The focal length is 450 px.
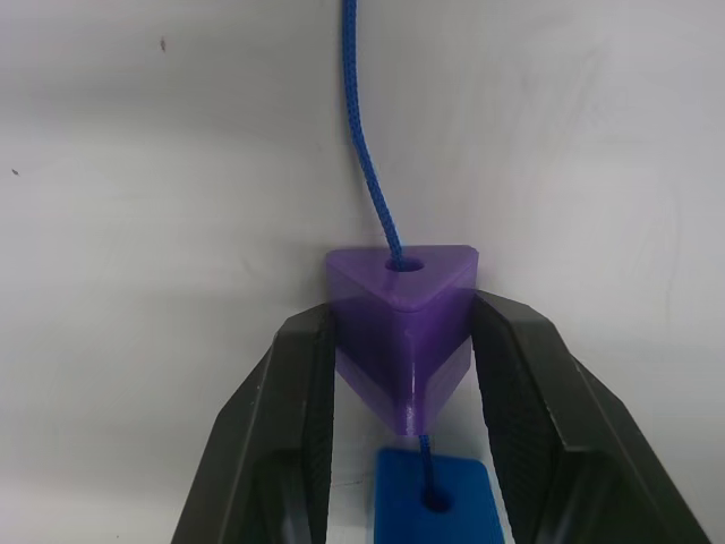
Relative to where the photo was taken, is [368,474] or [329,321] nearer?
[329,321]

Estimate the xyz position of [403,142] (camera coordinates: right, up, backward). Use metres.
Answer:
(0.008, 0.025, -0.088)

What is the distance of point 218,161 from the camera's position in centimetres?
9.1

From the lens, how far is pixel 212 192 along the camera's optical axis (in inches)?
3.70

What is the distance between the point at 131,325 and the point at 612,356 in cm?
11.5

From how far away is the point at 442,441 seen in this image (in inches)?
4.50

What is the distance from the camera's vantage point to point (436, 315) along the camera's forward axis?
3.15 inches

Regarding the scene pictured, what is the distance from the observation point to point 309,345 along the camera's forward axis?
0.245ft

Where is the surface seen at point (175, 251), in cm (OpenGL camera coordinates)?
(-4.2, 0.4, -10.0)

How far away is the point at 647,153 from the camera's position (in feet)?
0.28

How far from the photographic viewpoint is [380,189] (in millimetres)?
90

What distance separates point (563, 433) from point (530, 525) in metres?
0.02

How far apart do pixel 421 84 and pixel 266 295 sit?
0.06 metres

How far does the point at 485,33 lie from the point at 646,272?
61mm

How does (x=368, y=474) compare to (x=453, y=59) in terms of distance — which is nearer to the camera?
(x=453, y=59)

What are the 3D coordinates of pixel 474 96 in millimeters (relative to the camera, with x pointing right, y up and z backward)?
(21, 33, -84)

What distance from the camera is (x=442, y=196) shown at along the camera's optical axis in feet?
0.30

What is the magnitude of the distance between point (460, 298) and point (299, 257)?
3.6cm

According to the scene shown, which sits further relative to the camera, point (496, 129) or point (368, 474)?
point (368, 474)

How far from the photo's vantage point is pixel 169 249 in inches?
3.93

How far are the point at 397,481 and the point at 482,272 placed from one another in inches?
2.12
